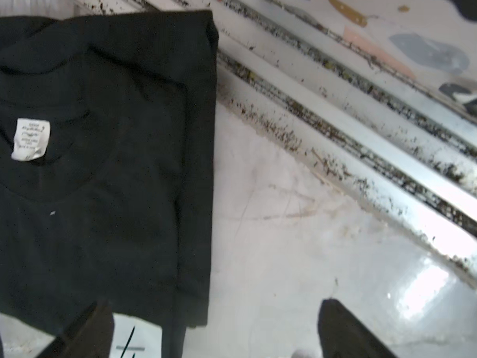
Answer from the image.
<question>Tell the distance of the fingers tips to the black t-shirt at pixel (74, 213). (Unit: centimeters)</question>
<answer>14.6</answer>
